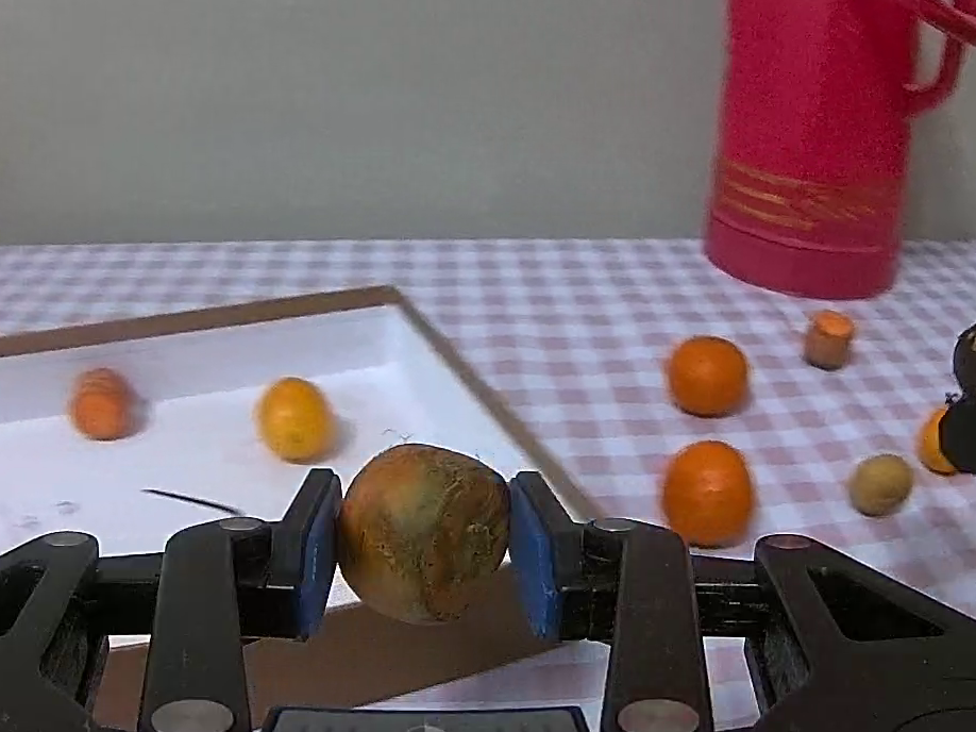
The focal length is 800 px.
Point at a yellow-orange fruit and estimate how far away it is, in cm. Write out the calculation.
Position in the image: (293, 418)
Opposite edges: (262, 438), (328, 404)
Size in the image = √((328 − 262)² + (438 − 404)²) = 74 px
True size ≈ 3.2 cm
Distance = focal length × true size / size in the image = 800 × 3.2 / 74 = 34.6 cm
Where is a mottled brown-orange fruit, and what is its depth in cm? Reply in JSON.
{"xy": [423, 533], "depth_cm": 13.1}
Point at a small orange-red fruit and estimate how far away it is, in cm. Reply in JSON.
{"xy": [101, 403], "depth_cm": 33.9}
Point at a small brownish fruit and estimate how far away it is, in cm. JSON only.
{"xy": [880, 484], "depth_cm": 28.2}
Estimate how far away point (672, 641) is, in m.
0.074
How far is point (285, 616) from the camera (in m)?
0.098
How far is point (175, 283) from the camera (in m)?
0.526
